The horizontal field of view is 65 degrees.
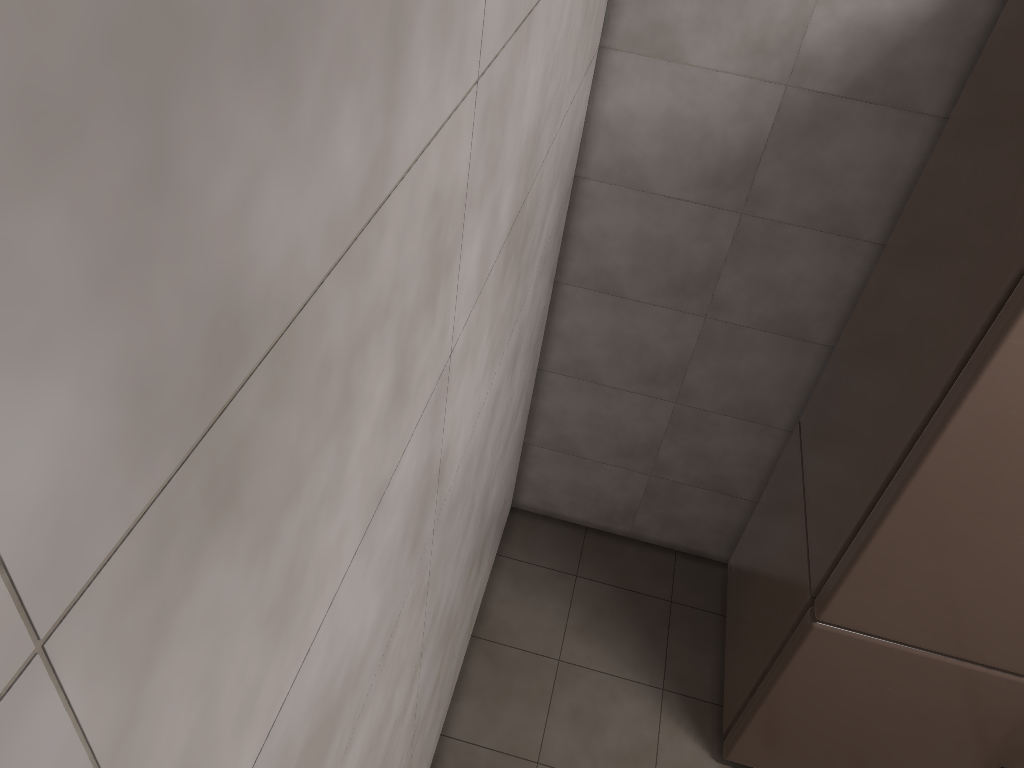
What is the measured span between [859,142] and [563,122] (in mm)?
721

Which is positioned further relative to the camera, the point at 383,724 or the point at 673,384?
the point at 673,384

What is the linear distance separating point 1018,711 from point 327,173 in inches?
75.24

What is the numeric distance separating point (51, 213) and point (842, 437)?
5.844 ft

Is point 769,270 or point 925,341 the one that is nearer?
point 925,341

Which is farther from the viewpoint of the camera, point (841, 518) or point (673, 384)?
point (673, 384)

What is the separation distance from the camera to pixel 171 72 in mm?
257

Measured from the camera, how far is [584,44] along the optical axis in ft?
4.69

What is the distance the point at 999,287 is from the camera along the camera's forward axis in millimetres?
1226

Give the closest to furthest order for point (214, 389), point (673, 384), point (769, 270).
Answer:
point (214, 389) → point (769, 270) → point (673, 384)

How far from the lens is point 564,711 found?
2.17m

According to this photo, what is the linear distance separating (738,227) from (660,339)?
0.38 meters

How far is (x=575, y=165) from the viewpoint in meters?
1.88

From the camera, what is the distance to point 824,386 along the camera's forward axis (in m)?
2.01

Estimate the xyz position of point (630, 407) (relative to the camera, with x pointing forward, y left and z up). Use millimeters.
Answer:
(2310, -339, -67)

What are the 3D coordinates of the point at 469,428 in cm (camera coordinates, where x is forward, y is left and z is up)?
(117.6, 6.2, -6.5)

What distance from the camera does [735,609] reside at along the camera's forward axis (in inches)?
91.92

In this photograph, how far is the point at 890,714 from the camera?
180.6 cm

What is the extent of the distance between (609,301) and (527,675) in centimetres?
105.5

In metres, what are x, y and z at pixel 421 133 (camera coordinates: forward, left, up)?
(0.554, 0.062, 0.172)

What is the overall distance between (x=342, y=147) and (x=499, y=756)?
1966 mm

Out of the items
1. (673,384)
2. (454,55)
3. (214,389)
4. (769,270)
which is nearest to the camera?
(214,389)

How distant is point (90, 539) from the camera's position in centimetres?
27.7
